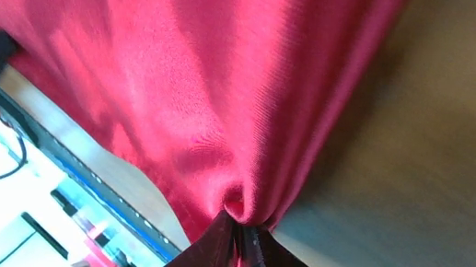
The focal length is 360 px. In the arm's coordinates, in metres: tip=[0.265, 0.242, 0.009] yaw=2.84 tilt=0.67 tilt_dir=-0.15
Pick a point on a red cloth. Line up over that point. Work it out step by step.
Red cloth: pixel (211, 62)
Where the gripper would land: (242, 210)
Gap right in the image ≈ -0.007 m
Gap up in the image ≈ 0.074 m
Image right, in the arm's axes = (cos(yaw), sin(yaw)) = (cos(2.84), sin(2.84)) = (-0.955, 0.297)
Image up, in the arm's axes = (-sin(yaw), cos(yaw)) = (-0.297, -0.955)
Move = gap right · image right + gap up · image up = -0.007 · (-0.955, 0.297) + 0.074 · (-0.297, -0.955) = (-0.015, -0.073) m
Goal = tip + move = (0.265, 0.242) + (-0.015, -0.073) = (0.250, 0.169) m
Length of the move = √((-0.015)² + (-0.073)²) = 0.075 m
Lined up to begin with (within 0.02 m)? 0.075 ≥ 0.02, so no
